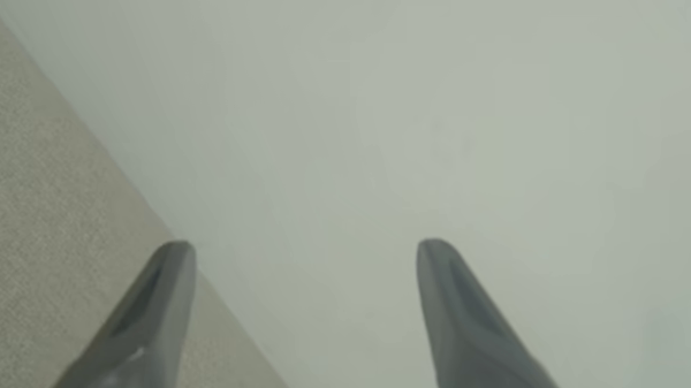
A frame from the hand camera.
**The surface at [612, 147] is how far from the camera, in centimeters? Use a full sentence.**
The range from the camera to the surface at [612, 147] is 71.4 cm.

**Tell me how far into the scene the surface at [235, 263] sits, measured from the camera. [centimeters] Use a full sentence.**
From the lens, the surface at [235, 263] is about 70.9 cm away.

**So how far away from us is the surface at [450, 6] in this picture, in centimeters? Use a full sentence.**
The depth of the surface at [450, 6] is 59.4 cm.

**i need the depth for the surface at [191, 212]
[centimeters] Use a full sentence.**
From the viewpoint of this photo, the surface at [191, 212] is 66.4 cm away.

**I want to know how far the surface at [654, 248] is from the camera. [centimeters] Use a full sentence.**
By my estimate, the surface at [654, 248] is 80.7 cm from the camera.

**Say whether the surface at [90, 199] is located less than 20 cm from the camera that shot this. Yes or no?**
no

